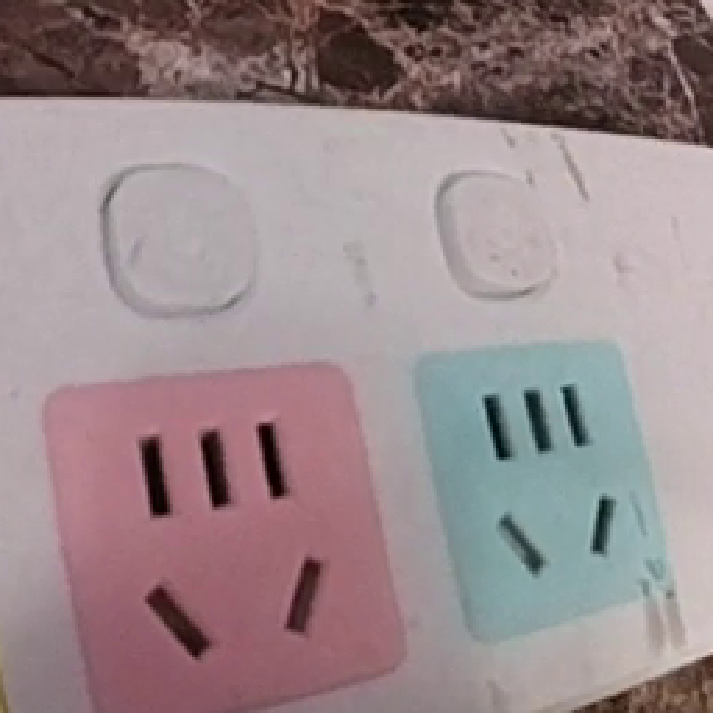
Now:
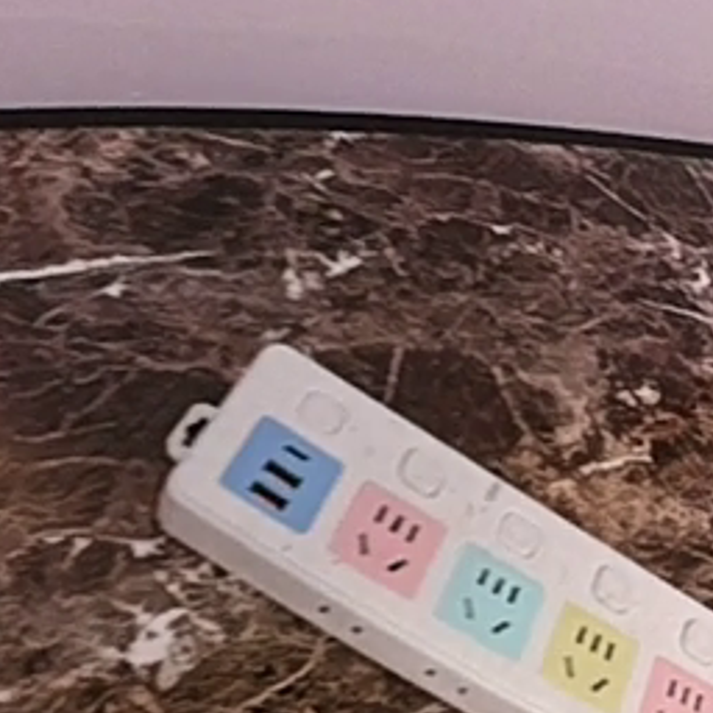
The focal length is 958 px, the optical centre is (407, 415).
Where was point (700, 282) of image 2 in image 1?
out of view
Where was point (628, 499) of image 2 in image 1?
out of view
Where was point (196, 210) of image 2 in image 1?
out of view
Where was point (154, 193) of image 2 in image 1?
out of view
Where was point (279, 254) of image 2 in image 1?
out of view
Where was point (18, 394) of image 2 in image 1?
out of view
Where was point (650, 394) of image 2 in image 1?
out of view
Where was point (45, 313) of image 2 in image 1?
out of view
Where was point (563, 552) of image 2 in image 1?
out of view
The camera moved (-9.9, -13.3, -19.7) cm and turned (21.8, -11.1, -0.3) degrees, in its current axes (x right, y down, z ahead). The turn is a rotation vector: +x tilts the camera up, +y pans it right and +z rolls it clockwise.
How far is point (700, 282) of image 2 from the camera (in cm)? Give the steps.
Same point in image 1: out of view, so can't triangulate
Estimated depth ≈ 51.8 cm
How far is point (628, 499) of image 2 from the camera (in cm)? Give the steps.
Same point in image 1: out of view, so can't triangulate
Estimated depth ≈ 41.3 cm
